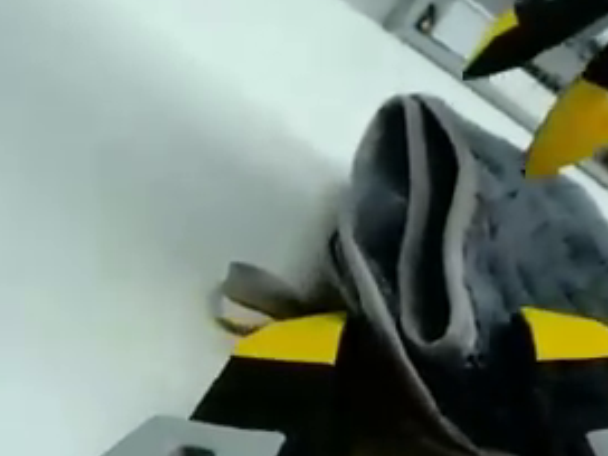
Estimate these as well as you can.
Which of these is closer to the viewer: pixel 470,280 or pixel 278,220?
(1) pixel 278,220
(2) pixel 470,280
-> 2
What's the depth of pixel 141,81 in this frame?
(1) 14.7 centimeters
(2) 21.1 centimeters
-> 2
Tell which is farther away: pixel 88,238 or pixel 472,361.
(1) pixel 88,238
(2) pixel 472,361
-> 1
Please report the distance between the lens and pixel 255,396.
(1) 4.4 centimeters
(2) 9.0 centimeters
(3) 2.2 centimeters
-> 2
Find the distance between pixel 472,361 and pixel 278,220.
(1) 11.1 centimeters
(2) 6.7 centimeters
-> 1
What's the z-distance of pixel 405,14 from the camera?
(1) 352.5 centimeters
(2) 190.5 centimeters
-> 2
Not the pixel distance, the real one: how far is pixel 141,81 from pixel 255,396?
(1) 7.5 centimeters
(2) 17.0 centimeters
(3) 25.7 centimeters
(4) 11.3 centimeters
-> 2
